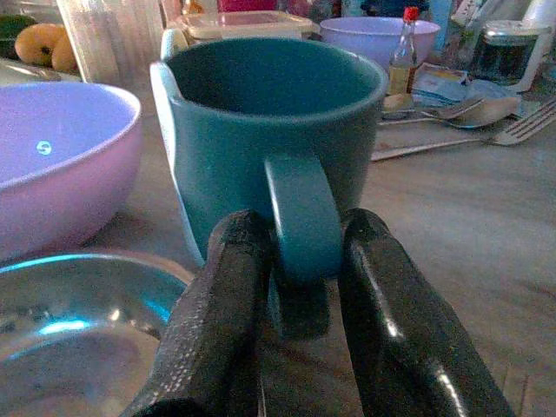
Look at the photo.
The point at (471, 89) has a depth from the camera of 38.7 cm.
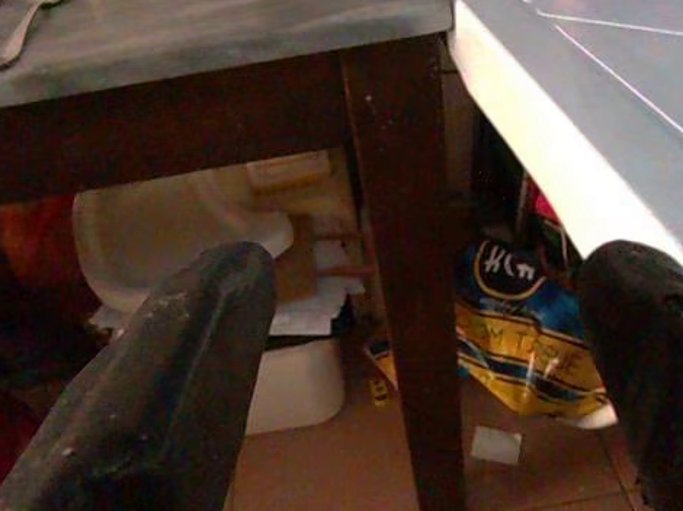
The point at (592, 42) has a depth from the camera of 26.0 cm.
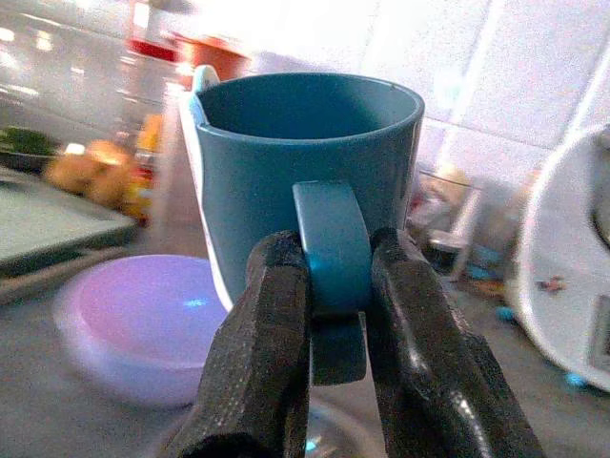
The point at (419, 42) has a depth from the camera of 61.6 cm.
